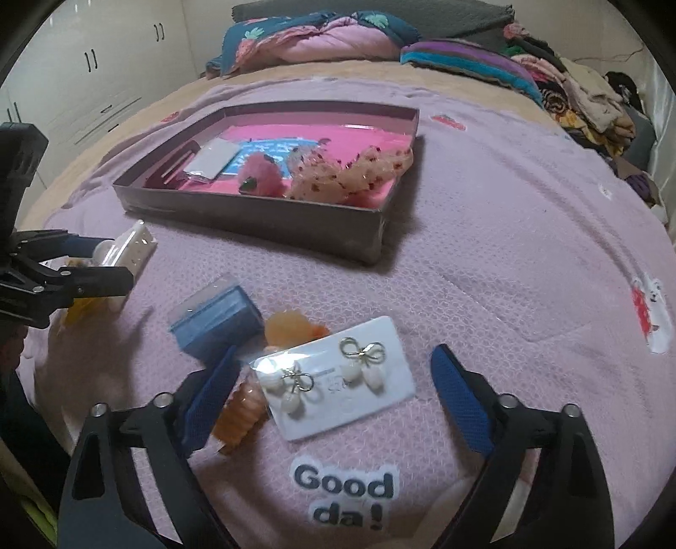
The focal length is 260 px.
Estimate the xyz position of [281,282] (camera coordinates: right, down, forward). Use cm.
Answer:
(-3.2, 0.3, 15.1)

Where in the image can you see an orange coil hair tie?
[240,414]

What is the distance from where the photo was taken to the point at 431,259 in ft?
0.500

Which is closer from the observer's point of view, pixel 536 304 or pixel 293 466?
pixel 293 466

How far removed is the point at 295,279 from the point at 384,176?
82mm

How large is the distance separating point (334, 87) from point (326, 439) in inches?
22.37

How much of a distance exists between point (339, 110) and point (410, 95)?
221mm

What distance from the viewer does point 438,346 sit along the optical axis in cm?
10.6

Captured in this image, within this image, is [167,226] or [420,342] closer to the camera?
[420,342]

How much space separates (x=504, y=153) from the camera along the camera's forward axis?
0.782 ft

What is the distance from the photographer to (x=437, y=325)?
0.412 ft

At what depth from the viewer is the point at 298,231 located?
6.08 inches

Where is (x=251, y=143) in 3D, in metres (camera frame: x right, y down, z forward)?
(-0.105, -0.167, 0.281)

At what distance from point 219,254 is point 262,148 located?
162 mm

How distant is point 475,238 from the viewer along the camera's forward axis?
0.160 m

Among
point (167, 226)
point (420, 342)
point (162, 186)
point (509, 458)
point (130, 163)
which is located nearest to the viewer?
point (509, 458)

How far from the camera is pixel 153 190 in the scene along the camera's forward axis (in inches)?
6.78

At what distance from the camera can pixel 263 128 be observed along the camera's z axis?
1.040ft
